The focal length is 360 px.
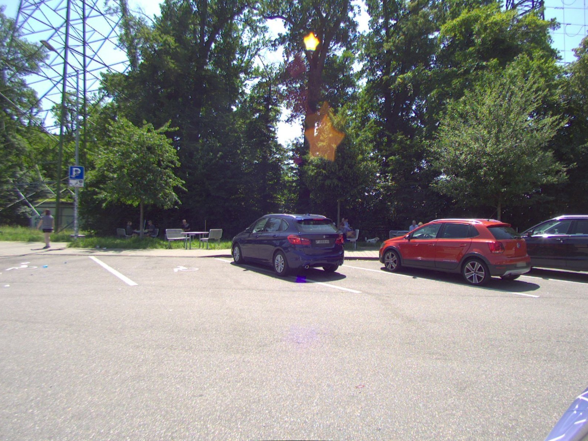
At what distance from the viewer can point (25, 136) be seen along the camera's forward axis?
52.1 metres

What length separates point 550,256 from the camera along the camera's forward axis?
952 cm

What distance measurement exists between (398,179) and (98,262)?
67.3 feet

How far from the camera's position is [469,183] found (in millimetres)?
17530

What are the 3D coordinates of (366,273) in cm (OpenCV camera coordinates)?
(193, 136, 972)

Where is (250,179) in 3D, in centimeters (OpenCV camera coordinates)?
(-342, -306, 2835)

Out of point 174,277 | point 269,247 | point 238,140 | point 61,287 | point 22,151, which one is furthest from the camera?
point 22,151

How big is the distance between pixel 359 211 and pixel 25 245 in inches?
779

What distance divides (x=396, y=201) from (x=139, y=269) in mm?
18822

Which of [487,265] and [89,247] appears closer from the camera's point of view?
[487,265]

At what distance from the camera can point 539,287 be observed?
313 inches

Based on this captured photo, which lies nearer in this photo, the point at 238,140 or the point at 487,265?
the point at 487,265

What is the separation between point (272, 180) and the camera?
27.8m

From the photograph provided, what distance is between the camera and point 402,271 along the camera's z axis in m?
10.2

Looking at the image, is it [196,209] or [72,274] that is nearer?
[72,274]

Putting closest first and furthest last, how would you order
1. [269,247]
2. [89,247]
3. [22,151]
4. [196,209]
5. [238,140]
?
[269,247], [89,247], [196,209], [238,140], [22,151]

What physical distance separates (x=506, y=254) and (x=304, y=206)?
1813 centimetres

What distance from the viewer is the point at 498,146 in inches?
609

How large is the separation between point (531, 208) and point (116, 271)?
21.4 m

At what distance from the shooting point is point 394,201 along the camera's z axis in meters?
24.6

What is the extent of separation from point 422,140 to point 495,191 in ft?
29.8

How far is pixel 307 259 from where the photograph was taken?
8.87m

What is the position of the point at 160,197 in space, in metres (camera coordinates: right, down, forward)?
(-6.81, -1.13, 18.57)
